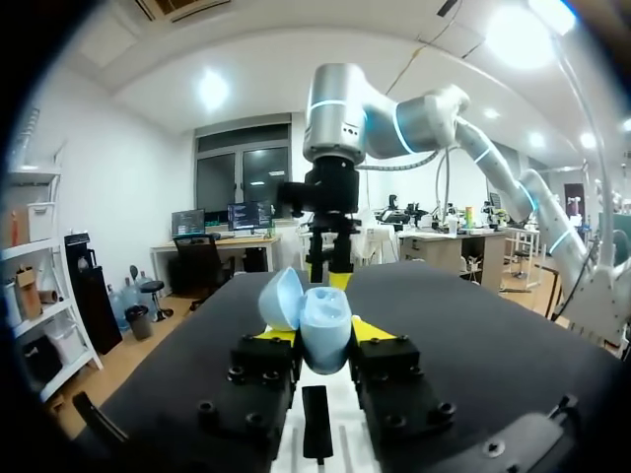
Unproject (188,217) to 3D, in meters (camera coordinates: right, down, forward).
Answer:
(-1.750, -0.303, 2.247)

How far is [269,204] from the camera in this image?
2342 mm

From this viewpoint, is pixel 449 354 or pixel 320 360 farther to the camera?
pixel 449 354

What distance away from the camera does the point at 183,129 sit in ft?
7.53

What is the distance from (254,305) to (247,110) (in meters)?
2.87

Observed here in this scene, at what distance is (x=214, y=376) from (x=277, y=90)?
8.770 ft

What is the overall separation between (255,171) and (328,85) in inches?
112.67

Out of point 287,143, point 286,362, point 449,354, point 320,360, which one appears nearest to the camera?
point 286,362

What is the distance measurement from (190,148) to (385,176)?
122.38 inches

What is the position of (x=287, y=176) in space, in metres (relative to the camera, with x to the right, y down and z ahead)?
(-0.534, -0.914, 2.837)

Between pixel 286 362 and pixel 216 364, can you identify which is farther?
pixel 216 364

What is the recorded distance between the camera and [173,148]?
2232 millimetres

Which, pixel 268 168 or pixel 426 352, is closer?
pixel 426 352

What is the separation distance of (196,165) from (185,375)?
11.358 feet

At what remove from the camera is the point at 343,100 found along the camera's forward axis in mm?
251

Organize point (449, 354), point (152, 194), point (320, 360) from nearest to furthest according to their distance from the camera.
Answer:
point (320, 360) → point (449, 354) → point (152, 194)

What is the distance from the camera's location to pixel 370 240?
49.40 inches

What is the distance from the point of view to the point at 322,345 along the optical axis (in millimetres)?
90

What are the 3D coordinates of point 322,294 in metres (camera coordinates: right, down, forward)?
(-0.001, 0.029, 0.110)

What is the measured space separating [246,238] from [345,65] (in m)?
2.13

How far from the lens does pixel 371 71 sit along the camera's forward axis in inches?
64.25

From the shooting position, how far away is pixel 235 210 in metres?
2.32

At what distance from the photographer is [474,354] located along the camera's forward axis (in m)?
0.19
